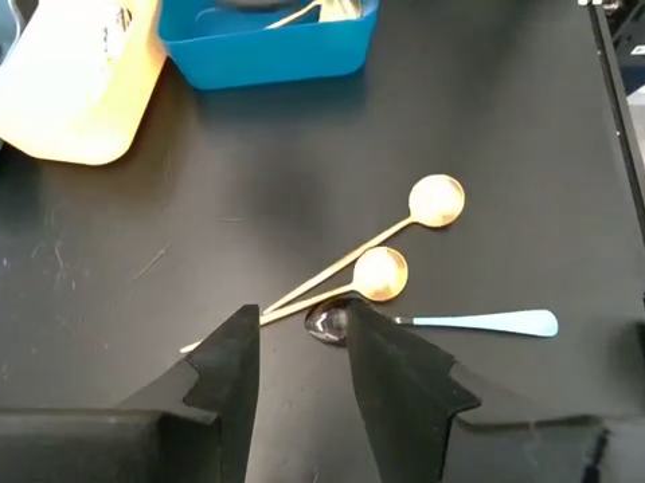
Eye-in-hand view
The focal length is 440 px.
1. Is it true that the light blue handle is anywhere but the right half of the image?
no
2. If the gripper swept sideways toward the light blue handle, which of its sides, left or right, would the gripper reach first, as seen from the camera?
left
